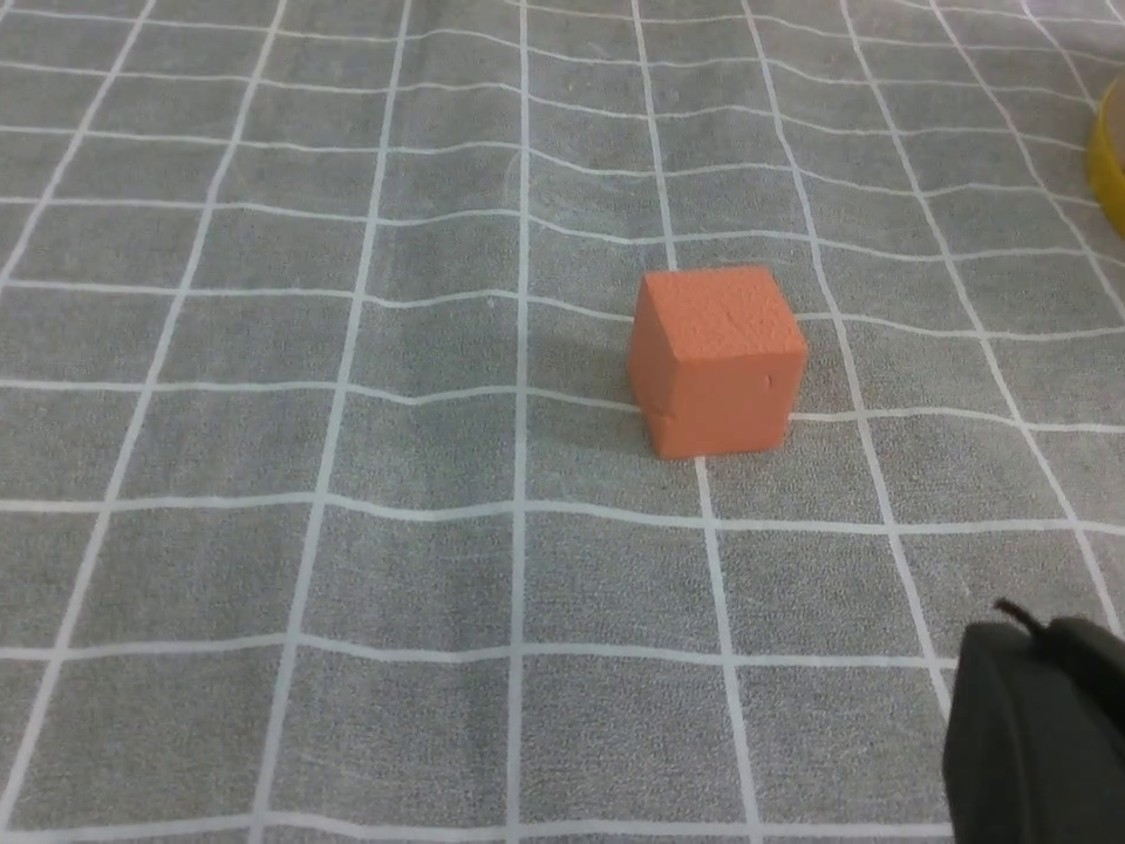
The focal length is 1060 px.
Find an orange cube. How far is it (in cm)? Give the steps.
Location: (717, 356)
Edge pixels: (711, 269), (724, 453)
Size in pixels = sqrt((724 - 711)^2 + (453 - 269)^2) = 184 px
True size ≈ 4.9 cm
Distance from the camera = focal length * true size / size in pixels = 1060 * 4.9 / 184 = 28.2 cm
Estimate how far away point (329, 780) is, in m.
0.211
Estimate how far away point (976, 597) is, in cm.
26.3
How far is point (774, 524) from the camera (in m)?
0.271
